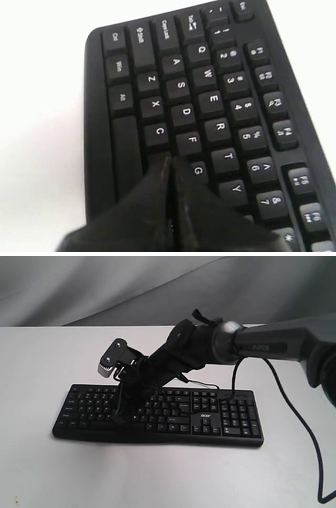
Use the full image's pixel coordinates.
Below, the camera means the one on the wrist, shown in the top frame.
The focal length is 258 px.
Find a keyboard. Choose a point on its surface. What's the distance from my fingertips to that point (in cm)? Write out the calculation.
Where the fingertips would meet: at (170, 188), depth ≈ 12.0 cm
Keyboard: at (209, 100), depth ≈ 16.6 cm
Ahead = object depth - fingertip depth = 16.6 - 12.0 = 4.6 cm
Right of the fingertips ≈ 2.5 cm
Down from the fingertips ≈ -4.4 cm
Straight-line distance = sqrt(ahead^2 + right^2 + down^2) = sqrt(4.6^2 + 2.5^2 + (-4.4)^2) = 6.8 cm
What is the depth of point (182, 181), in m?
0.09
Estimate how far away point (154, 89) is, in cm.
17.2
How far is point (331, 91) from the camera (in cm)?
18.4
